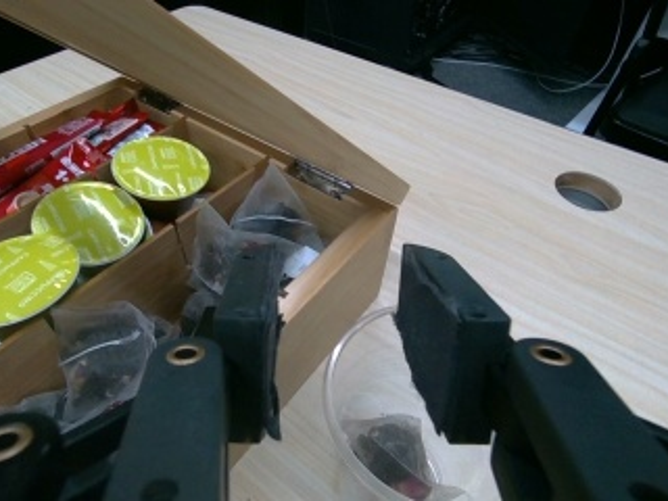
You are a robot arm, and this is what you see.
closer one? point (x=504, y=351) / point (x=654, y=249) Point (x=504, y=351) sits closer.
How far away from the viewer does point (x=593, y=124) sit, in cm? It's 101.2 centimeters away.
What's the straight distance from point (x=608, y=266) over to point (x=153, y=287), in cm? About 29.6 centimeters, straight-line.
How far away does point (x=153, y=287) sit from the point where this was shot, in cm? Estimated at 22.1 centimeters.
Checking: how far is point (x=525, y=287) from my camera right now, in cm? The camera is 30.6 centimeters from point (x=525, y=287).
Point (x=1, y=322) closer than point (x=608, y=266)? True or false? true
